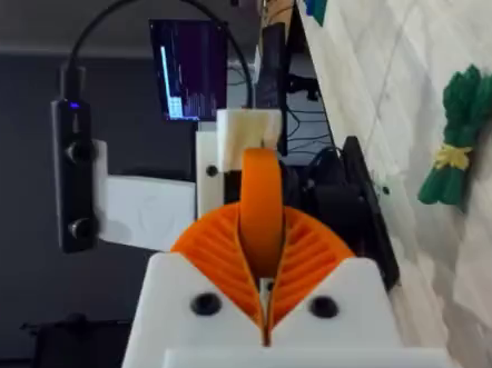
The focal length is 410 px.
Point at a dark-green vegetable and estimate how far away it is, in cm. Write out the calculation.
Pixel: (462, 132)
Opposite edges: (431, 204), (482, 72)
Size in pixels = √((482 - 431)² + (204 - 72)²) = 142 px
Physical size ≈ 9.9 cm
Depth = focal length × physical size / size in pixels = 410 × 9.9 / 142 = 28.6 cm
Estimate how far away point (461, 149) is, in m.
0.286
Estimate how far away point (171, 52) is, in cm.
200.1
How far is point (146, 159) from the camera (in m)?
2.354
